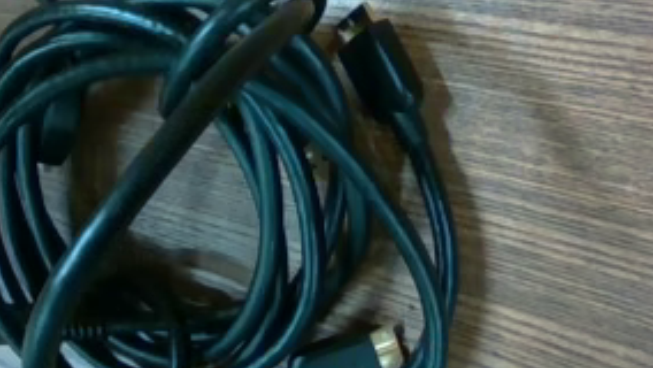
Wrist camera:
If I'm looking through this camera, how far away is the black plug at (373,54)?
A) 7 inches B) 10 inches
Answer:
A
